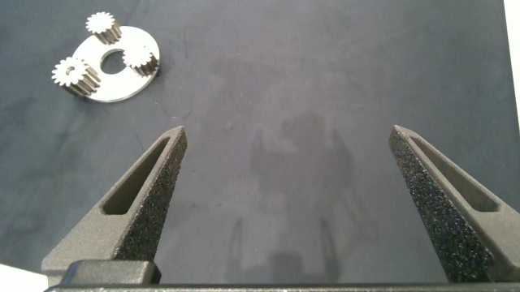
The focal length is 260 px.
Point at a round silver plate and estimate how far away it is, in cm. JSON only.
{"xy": [122, 84], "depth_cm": 39.0}
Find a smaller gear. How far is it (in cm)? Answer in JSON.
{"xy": [75, 75], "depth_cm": 36.0}
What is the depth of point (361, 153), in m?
0.351
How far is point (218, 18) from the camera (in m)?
0.436
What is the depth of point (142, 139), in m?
0.367
